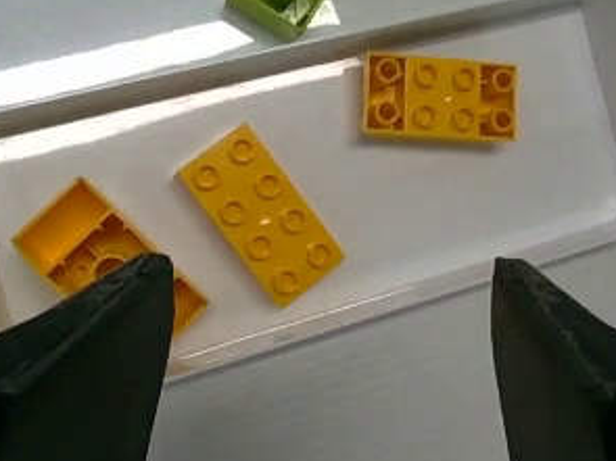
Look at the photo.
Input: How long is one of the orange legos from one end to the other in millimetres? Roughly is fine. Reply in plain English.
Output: Somewhere around 63 millimeters.
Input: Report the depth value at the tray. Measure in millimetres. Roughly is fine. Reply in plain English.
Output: Maybe 358 millimeters.
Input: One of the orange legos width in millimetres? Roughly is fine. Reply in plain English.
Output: Looks like 31 millimeters.
